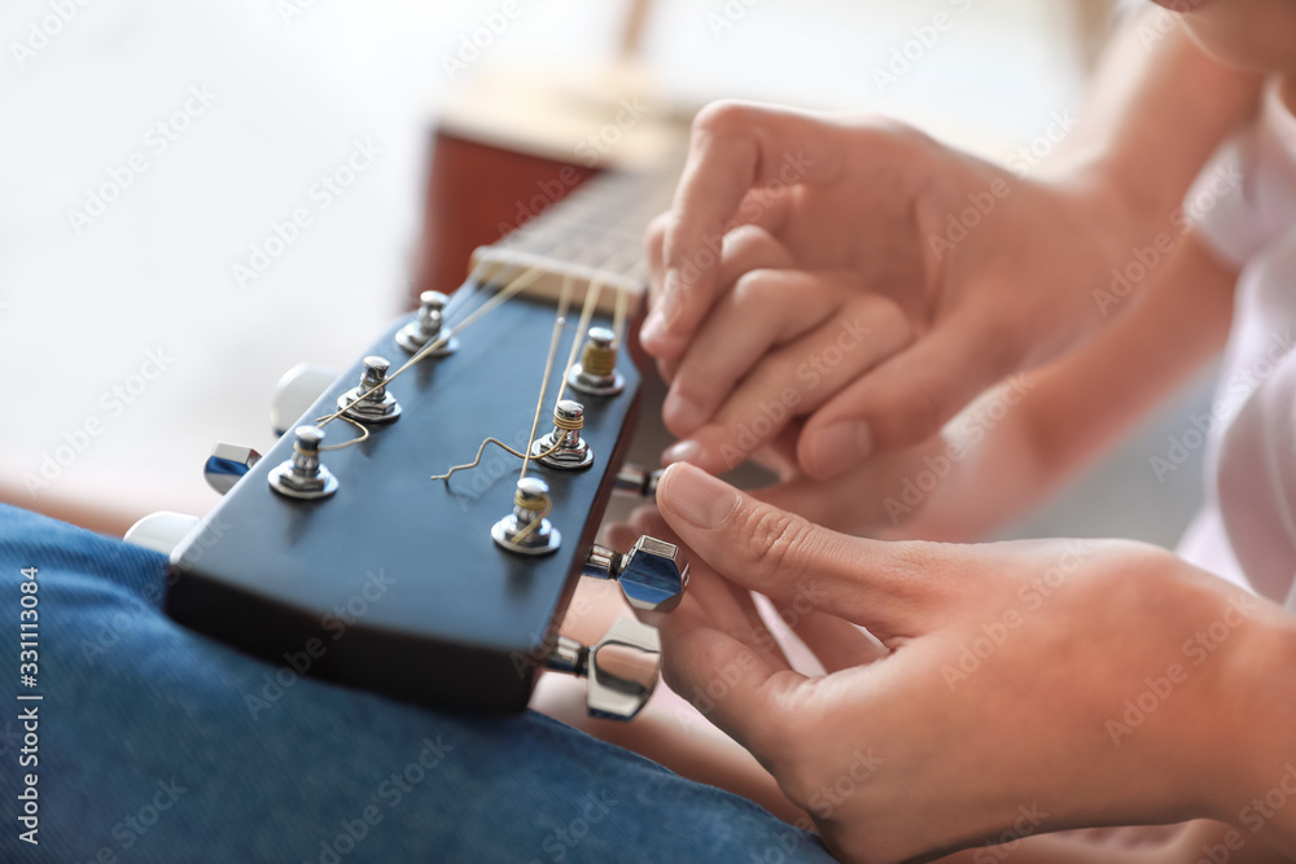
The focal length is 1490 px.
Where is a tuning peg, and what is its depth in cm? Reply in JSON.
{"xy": [613, 667], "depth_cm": 29.0}
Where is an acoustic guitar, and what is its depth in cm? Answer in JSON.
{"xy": [450, 487], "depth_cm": 31.8}
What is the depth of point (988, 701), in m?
0.295
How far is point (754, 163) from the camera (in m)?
0.397
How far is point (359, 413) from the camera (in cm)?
33.3
